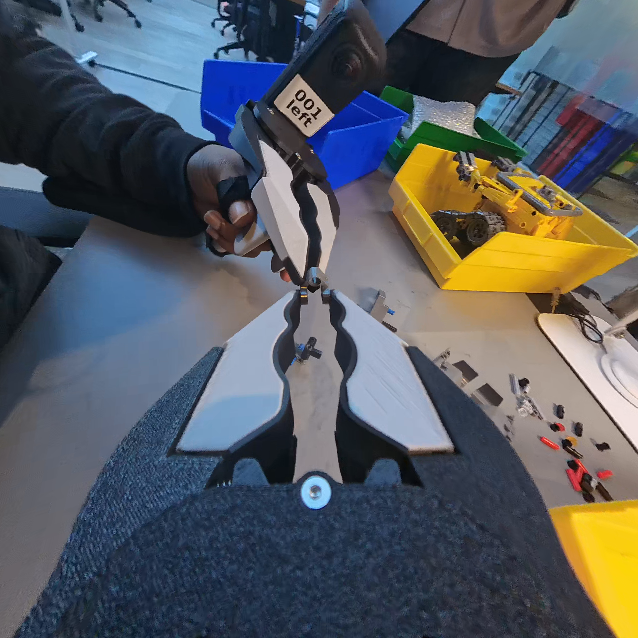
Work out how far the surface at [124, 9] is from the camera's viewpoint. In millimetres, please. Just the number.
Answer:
3139
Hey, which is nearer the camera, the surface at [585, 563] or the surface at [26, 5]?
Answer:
surface at [585, 563]
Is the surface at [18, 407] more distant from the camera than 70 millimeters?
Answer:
yes
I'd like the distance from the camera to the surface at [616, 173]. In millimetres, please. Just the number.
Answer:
3940
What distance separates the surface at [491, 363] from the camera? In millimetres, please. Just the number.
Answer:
305
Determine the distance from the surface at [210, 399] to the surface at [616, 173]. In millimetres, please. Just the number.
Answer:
6251
